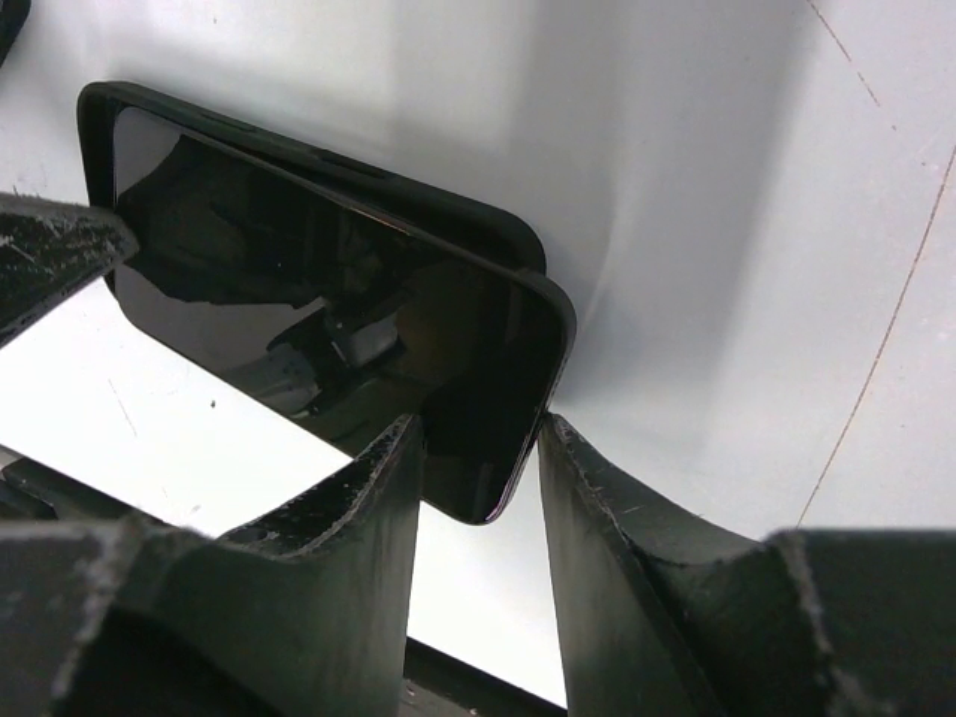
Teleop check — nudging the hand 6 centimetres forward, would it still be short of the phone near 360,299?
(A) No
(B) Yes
A
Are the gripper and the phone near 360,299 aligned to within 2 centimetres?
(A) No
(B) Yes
A
